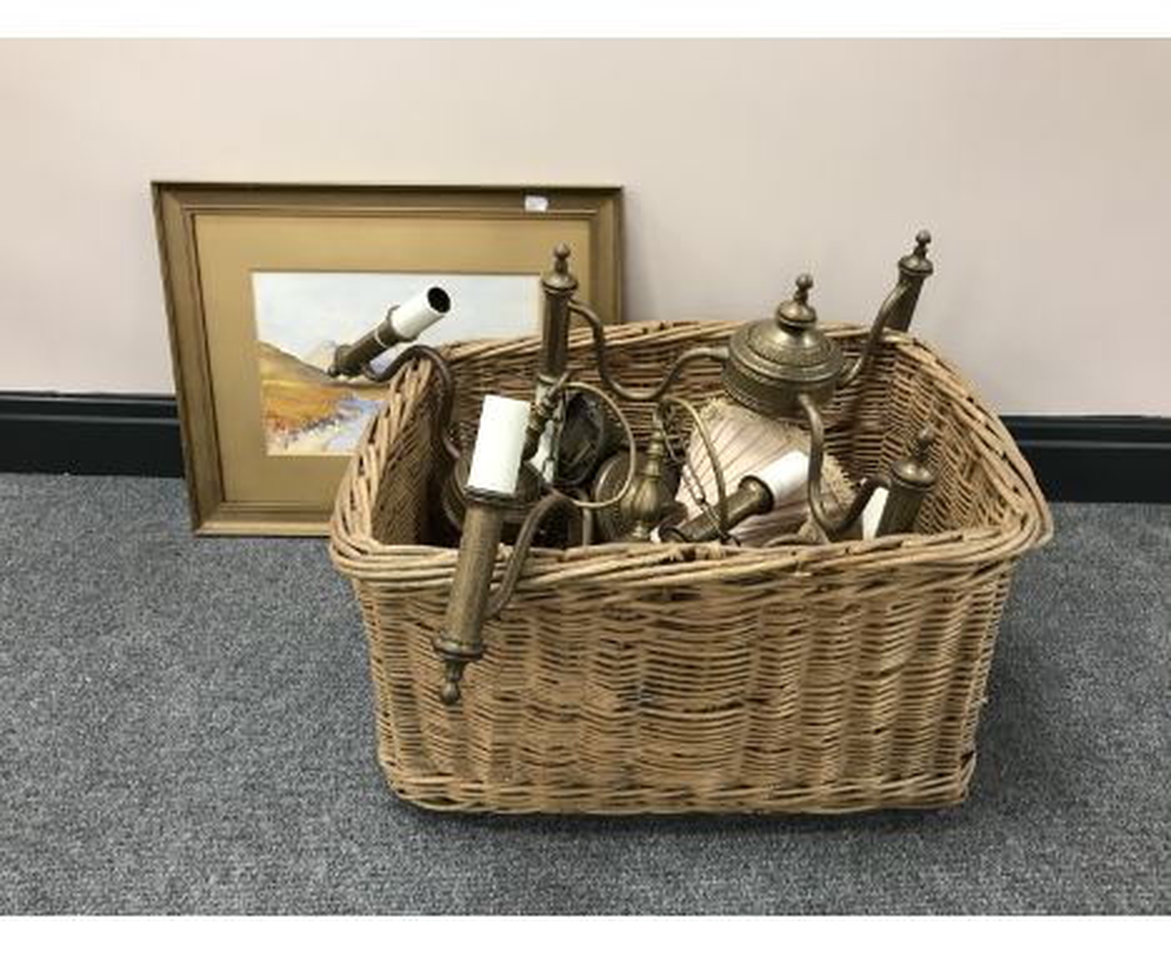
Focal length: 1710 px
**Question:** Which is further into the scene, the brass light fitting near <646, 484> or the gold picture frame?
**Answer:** gold picture frame

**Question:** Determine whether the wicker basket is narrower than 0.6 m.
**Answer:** yes

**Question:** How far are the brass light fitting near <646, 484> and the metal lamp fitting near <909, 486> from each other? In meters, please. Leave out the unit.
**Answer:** 0.22

